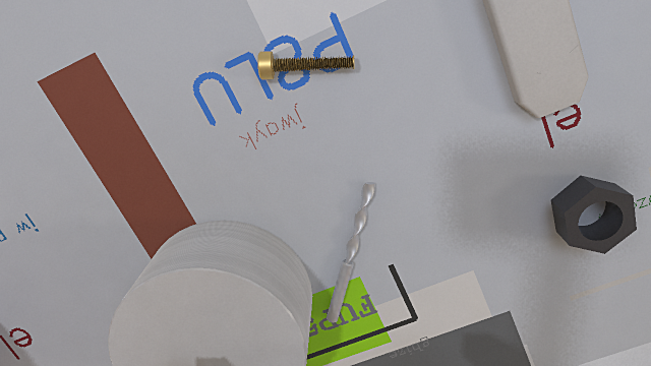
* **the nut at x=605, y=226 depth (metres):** 0.15
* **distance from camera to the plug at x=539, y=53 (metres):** 0.13
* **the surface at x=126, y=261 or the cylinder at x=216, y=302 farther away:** surface at x=126, y=261
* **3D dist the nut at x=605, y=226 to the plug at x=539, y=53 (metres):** 0.06
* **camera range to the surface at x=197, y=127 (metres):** 0.15
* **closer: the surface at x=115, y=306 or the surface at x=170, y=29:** surface at x=170, y=29
